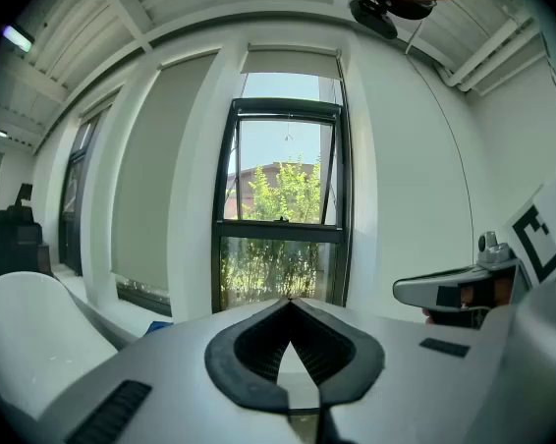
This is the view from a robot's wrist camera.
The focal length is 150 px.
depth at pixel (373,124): 547 millimetres
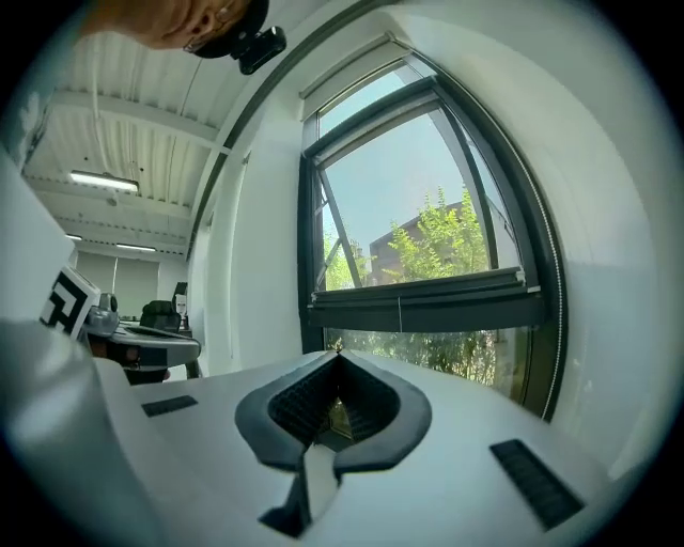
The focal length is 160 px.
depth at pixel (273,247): 573 millimetres
